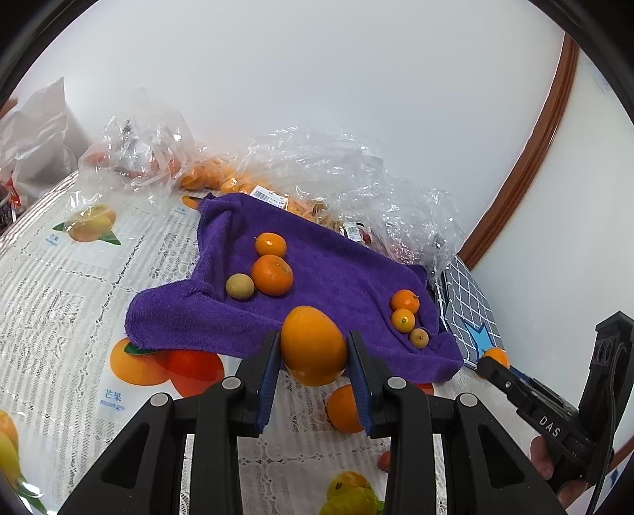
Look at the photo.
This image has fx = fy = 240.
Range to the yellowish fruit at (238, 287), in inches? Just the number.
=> 8.0
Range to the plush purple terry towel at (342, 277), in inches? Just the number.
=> 13.3
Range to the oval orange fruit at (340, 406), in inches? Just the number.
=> 6.2
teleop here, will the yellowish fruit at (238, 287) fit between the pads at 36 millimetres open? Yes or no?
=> yes
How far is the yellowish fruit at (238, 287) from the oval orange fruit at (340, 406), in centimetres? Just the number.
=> 12.8
